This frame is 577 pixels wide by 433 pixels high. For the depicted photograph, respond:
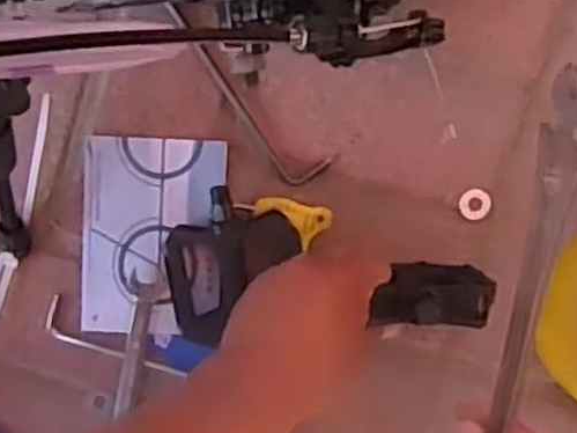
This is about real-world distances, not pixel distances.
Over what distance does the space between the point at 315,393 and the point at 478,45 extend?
28.4 cm

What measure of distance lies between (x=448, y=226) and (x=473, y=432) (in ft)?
0.64

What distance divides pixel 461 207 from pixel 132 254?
24.0 centimetres

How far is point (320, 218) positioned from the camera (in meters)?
0.61

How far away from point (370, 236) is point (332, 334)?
0.478ft

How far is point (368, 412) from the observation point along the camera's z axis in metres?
0.64

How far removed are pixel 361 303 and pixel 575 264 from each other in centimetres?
18.0

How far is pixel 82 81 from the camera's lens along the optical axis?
607mm

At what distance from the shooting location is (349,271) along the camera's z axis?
0.52 meters

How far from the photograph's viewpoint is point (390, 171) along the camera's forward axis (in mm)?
629

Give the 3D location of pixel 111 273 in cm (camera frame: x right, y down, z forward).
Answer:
(-12.9, 4.2, 61.8)

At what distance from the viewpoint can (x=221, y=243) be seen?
60.2 centimetres

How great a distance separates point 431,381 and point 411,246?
10.4 cm

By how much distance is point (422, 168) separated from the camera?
63.0 cm

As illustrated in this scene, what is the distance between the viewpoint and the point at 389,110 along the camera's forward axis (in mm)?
625

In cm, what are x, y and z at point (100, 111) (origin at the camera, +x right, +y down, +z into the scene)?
(-13.6, -7.6, 61.1)

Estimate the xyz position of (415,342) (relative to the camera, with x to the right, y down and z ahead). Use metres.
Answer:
(0.092, 0.092, 0.640)

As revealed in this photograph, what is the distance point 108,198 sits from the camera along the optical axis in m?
0.61
